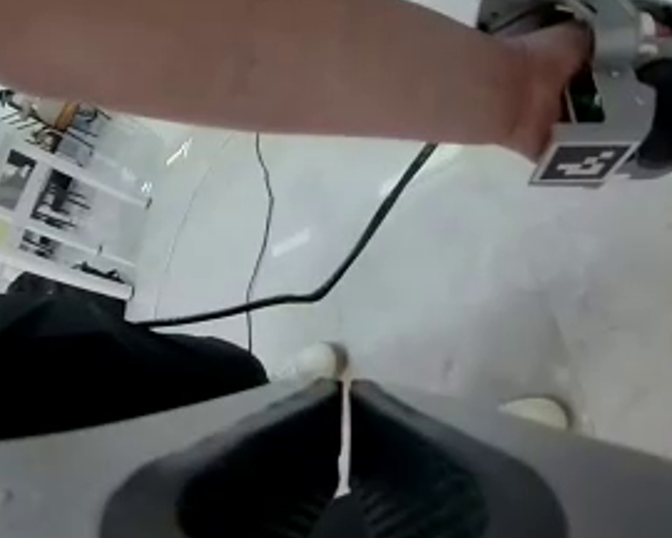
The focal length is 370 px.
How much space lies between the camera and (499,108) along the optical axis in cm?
17.6

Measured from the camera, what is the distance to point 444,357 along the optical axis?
2.169 feet

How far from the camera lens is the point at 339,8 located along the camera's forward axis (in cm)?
13.6

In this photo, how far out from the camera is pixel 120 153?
8.861 feet

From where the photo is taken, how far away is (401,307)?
0.74 metres

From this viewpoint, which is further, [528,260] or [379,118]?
[528,260]

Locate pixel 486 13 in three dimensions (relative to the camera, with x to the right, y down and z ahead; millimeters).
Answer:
(100, -164, 198)

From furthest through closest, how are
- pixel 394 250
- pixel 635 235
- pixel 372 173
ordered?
pixel 372 173 → pixel 394 250 → pixel 635 235

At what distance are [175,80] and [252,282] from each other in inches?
37.96

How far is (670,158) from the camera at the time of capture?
18.7 cm

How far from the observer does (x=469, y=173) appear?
28.00 inches

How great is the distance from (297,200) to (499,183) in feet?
1.86

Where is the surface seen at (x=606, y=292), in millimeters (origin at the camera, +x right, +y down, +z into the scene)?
(410, 51, 507)

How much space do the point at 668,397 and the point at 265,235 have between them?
0.99m

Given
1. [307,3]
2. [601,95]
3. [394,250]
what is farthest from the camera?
[394,250]

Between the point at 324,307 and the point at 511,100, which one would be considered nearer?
the point at 511,100

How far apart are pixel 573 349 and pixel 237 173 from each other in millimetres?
1177

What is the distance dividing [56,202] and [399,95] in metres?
3.81

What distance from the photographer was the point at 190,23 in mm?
122

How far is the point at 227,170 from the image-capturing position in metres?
1.37

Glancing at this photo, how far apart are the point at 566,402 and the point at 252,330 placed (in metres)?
0.76

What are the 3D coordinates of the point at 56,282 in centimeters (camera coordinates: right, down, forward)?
(-123.5, 10.7, 147.0)

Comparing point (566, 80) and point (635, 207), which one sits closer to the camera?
point (566, 80)
